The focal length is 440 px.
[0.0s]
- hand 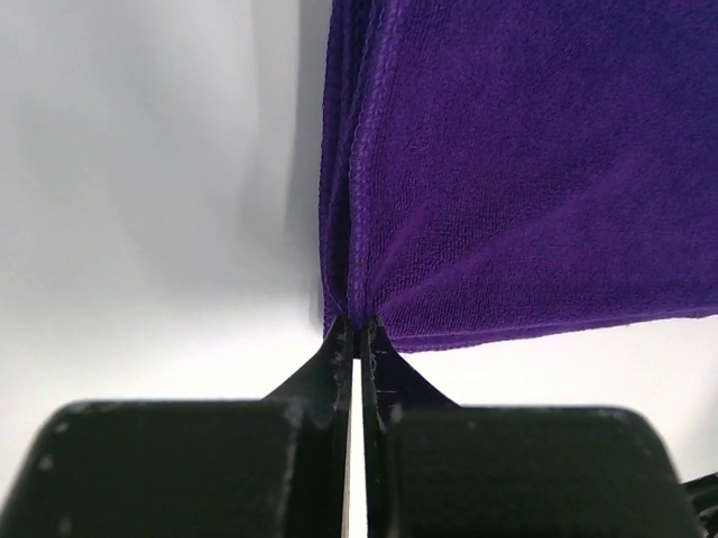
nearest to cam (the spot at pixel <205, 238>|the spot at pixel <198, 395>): the spot at pixel <205, 238>
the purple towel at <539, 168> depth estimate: 16.5cm
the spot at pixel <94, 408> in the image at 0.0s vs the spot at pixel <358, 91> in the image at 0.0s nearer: the spot at pixel <94, 408> in the image at 0.0s
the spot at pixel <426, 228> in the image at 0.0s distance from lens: 16.0cm
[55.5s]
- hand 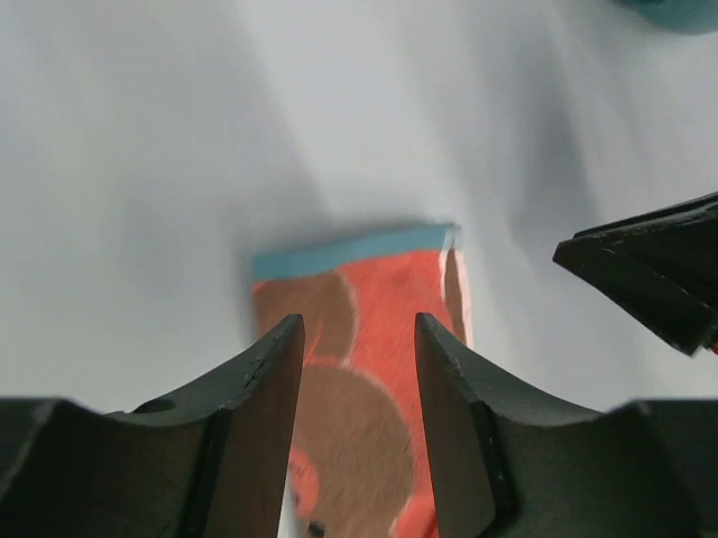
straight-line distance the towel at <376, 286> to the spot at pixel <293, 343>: 12.2cm
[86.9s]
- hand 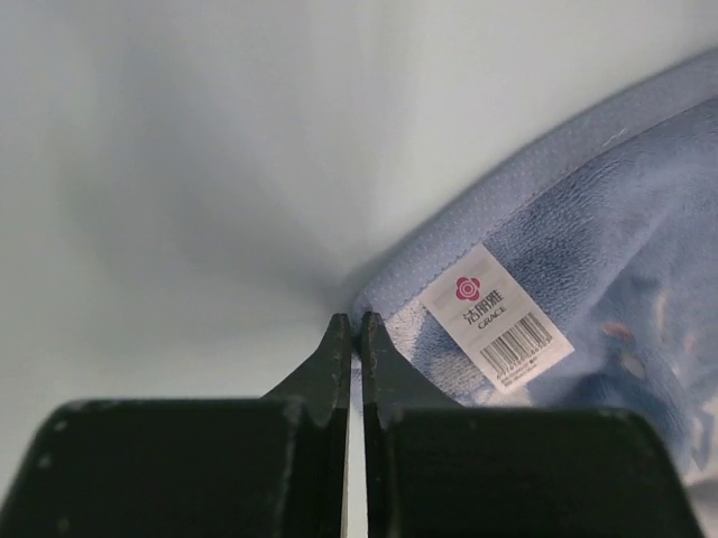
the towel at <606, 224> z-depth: 16.3cm
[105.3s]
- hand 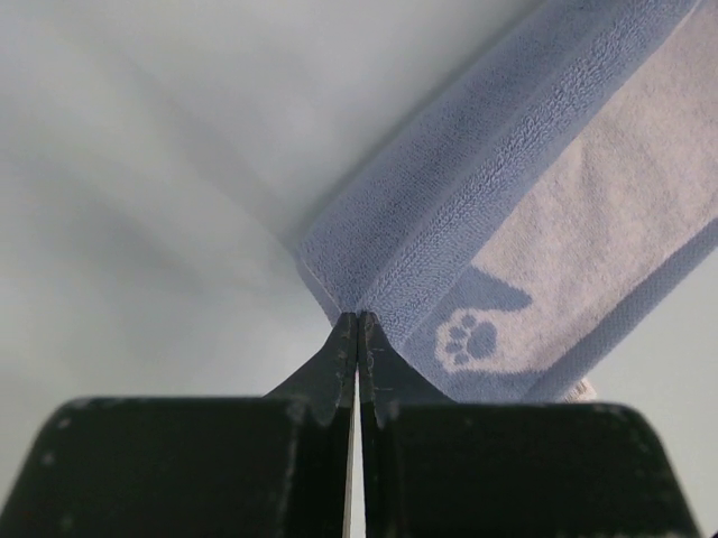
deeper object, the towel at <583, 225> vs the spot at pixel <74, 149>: the towel at <583, 225>
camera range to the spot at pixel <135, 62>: 18.7cm
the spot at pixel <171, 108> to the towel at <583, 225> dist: 20.9cm
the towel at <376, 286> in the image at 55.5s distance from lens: 24.4cm
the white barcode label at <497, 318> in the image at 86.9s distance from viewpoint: 16.8cm
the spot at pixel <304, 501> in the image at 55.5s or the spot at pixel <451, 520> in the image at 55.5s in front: the spot at pixel <451, 520> in the image at 55.5s
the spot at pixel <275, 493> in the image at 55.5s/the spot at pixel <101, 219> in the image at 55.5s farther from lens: the spot at pixel <101, 219> in the image at 55.5s
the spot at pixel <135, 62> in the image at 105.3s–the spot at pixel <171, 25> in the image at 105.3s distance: 2.2cm
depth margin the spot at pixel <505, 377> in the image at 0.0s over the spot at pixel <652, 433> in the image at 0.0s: 19.4cm
